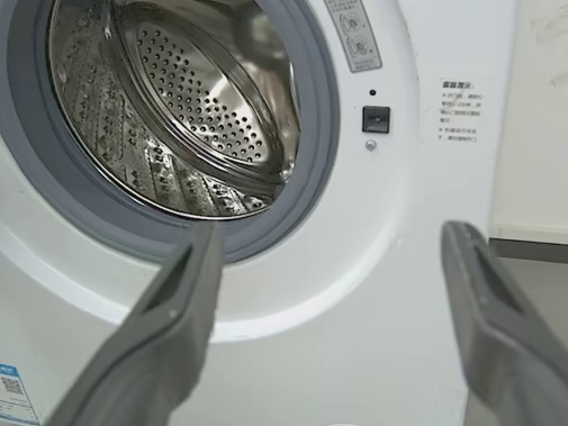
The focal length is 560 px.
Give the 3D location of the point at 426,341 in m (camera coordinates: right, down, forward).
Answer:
(0.133, 0.120, 0.518)

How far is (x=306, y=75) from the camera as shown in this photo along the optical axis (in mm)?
446

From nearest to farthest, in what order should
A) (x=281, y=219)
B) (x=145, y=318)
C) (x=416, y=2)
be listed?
(x=145, y=318), (x=416, y=2), (x=281, y=219)

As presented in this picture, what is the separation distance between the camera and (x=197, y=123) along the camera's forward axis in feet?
3.02

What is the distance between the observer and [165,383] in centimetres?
8.7

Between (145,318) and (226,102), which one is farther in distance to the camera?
(226,102)

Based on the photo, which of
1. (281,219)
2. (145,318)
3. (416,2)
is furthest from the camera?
(281,219)

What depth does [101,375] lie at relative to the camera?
81mm

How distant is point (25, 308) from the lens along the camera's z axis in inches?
25.75

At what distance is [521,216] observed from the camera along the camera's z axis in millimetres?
1058

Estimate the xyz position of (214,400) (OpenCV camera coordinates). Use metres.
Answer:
(-0.080, 0.213, 0.641)

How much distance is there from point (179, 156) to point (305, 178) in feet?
1.52

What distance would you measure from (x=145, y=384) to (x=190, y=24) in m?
0.84

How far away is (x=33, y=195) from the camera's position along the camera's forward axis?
1.957 ft

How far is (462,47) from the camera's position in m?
0.39

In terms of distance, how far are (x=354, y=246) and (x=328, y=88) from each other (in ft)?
0.48

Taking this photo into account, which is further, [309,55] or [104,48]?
[104,48]

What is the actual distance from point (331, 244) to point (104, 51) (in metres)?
0.56

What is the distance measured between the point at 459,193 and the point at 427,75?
9.8 centimetres

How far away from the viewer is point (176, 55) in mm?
879

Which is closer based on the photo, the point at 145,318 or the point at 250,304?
the point at 145,318

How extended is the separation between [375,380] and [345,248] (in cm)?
14.7

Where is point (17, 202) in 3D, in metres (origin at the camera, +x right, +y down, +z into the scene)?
(-0.281, -0.011, 0.606)
